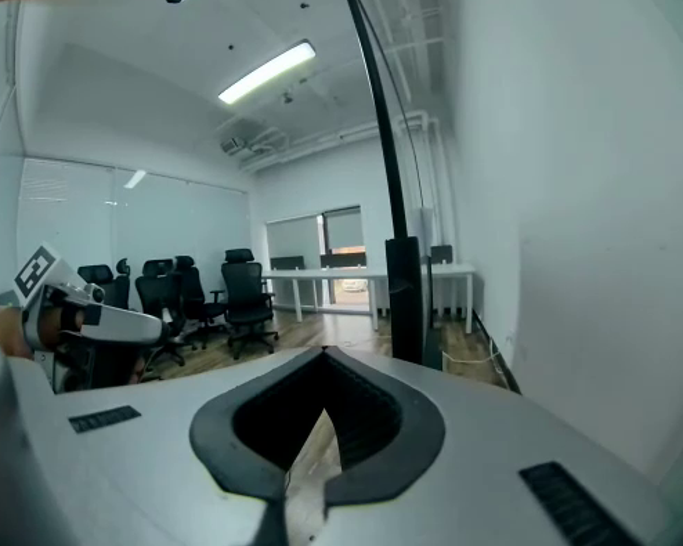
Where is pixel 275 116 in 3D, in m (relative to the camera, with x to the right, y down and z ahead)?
(-1.124, -2.649, 2.858)

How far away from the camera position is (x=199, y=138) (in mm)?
2647

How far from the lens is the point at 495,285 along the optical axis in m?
1.725

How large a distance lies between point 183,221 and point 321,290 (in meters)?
2.601

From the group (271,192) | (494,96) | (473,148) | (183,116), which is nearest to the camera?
(494,96)

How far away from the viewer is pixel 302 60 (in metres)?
1.277

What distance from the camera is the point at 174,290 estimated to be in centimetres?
198.0

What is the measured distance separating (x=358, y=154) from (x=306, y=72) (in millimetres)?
1462

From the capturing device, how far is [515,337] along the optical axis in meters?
1.257

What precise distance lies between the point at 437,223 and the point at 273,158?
298.1 cm

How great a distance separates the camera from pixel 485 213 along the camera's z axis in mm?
1803

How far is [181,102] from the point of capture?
7.044 feet

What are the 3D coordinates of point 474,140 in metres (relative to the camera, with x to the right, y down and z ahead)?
(1.384, -1.298, 1.657)

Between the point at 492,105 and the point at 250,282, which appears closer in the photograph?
the point at 492,105

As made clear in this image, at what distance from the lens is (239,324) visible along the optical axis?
2101mm

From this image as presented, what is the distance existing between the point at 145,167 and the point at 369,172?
3.388 m

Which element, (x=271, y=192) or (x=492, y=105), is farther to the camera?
(x=271, y=192)

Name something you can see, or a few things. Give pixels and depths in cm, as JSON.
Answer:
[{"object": "whiteboard", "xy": [379, 111], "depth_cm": 21.9}]
